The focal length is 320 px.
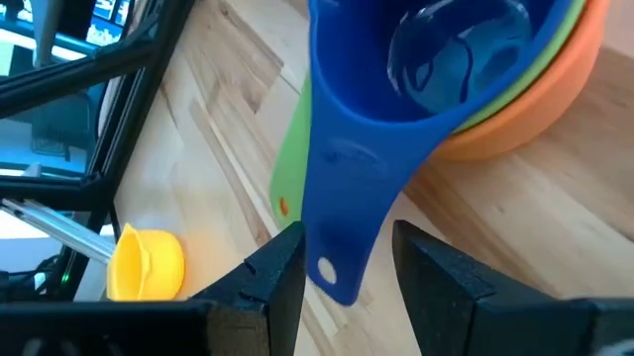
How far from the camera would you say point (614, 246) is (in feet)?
0.335

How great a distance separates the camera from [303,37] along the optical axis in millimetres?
211

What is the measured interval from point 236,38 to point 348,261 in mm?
229

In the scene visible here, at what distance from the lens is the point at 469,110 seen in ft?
0.253

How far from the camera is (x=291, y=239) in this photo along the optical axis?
0.286 ft

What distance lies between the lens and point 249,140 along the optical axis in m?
0.241

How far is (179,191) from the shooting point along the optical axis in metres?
0.312

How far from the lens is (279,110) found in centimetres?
22.1

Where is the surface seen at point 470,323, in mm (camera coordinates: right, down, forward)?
(28, 28, 61)

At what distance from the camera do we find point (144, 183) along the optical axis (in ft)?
1.226

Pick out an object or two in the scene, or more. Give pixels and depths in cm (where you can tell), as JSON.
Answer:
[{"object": "green cup", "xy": [296, 157], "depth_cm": 12.5}, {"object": "purple-blue cup", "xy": [435, 68], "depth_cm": 13.9}, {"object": "orange cup", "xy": [550, 94]}]

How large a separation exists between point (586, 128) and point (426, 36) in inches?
2.76

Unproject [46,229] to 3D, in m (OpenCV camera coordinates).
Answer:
(-0.332, 0.061, 0.380)

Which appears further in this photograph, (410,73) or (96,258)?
(96,258)

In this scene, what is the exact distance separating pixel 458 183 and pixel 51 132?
2.142m

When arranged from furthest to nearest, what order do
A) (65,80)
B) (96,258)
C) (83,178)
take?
(83,178) → (96,258) → (65,80)

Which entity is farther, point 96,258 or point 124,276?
point 96,258
